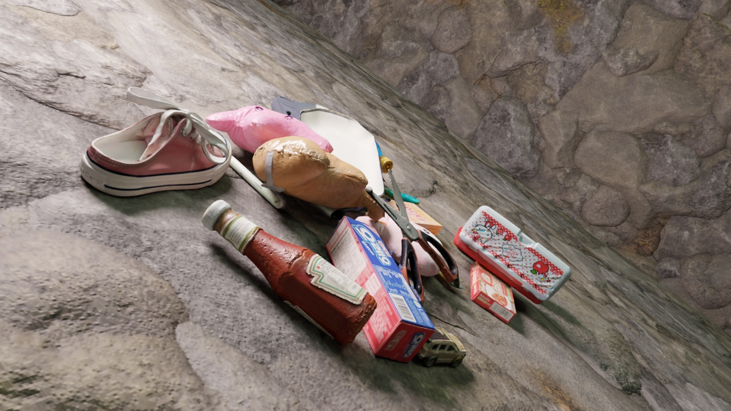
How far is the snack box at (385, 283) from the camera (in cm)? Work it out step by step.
Edges: (339, 221), (414, 356)
Real span parallel to the image plane ≈ 19.1 cm
Span in the image = √((414 - 339)² + (356 - 221)²) = 154 px
Focal length ≈ 520 px
Distance from the camera = focal length × real span / span in the image = 520 × 19.1 / 154 = 64.5 cm
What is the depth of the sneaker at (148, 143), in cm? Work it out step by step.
Edges: (82, 157), (231, 156)
Real span parallel to the image plane ≈ 17.9 cm
Span in the image = √((231 - 82)² + (157 - 156)²) = 149 px
Distance from the camera = focal length × real span / span in the image = 520 × 17.9 / 149 = 62.5 cm
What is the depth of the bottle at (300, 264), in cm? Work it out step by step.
Edges: (206, 208), (364, 326)
Real span parallel to the image plane ≈ 20.9 cm
Span in the image = √((364 - 206)² + (326 - 208)²) = 197 px
Distance from the camera = focal length × real span / span in the image = 520 × 20.9 / 197 = 55.2 cm
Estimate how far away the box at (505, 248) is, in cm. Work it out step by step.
Edges: (466, 221), (559, 289)
Real span parallel to the image plane ≈ 21.4 cm
Span in the image = √((559 - 466)² + (289 - 221)²) = 115 px
Distance from the camera = focal length × real span / span in the image = 520 × 21.4 / 115 = 96.8 cm
